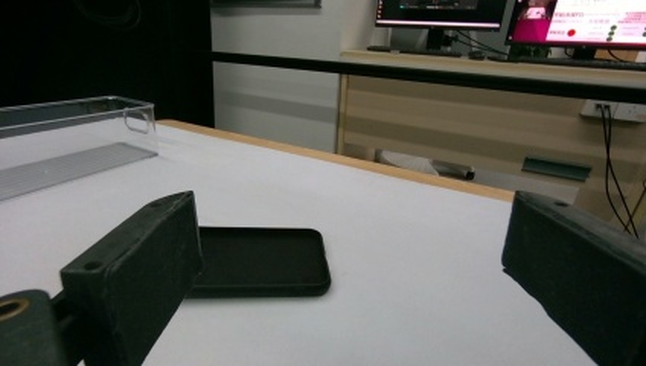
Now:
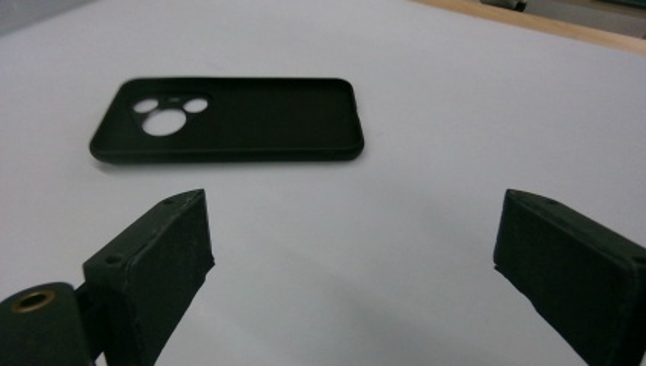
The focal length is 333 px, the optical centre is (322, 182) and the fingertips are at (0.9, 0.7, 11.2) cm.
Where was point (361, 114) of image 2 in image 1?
[329, 258]
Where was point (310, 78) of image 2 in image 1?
[285, 228]
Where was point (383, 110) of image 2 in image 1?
[347, 254]
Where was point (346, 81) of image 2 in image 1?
[316, 230]
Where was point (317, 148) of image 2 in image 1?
[290, 285]
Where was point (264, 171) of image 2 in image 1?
[243, 306]
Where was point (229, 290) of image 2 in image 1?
out of view
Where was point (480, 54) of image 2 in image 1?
[427, 210]
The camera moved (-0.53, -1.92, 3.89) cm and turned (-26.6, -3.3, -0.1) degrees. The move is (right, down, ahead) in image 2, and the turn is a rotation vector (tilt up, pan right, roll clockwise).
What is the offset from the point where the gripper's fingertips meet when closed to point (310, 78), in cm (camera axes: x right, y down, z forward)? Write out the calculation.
Same point in image 1: (285, 228)
Lens distortion: small
Without the rotation = (285, 228) rotated by (26.6, 3.3, 0.1) degrees = (303, 69)
Parallax in y = 69 − 78 = -9 px, too small to triangulate
Depth ≈ 24.9 cm
Right of the camera = (x − centre x) × depth / focal length = (310 − 322) × 24.9 / 333 = -0.9 cm
Down from the camera = (y − centre y) × depth / focal length = (78 − 182) × 24.9 / 333 = -7.8 cm
Offset = (right, down, depth) − fingertips = (-0.9, -7.8, 24.9) − (0.9, 0.7, 11.2) = (-1.8, -8.5, 13.7) cm
Would closing now pinch that exact spot? no
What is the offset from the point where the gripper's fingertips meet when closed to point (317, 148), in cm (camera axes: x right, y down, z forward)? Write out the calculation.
Same point in image 1: (290, 285)
Lens distortion: small
Without the rotation = (290, 285) rotated by (26.6, 3.3, 0.1) degrees = (310, 127)
Parallax in y = 127 − 148 = -21 px
Pixels from centre = 127 − 182 = -55 px
Depth = (focal length × move down − pixels from centre × move ahead) / parallax = (333 × (-1.92) − (-55) × 3.89) / (-21) = (-639.36 − (-213.95)) / (-21) = -425.41 / (-21) = 20.3 cm
Right of the camera = (x − centre x) × depth / focal length = (317 − 322) × 20.3 / 333 = -0.3 cm
Down from the camera = (y − centre y) × depth / focal length = (148 − 182) × 20.3 / 333 = -2.1 cm
Offset = (right, down, depth) − fingertips = (-0.3, -2.1, 20.3) − (0.9, 0.7, 11.2) = (-1.2, -2.8, 9.1) cm
Would closing now pinch that exact spot? no
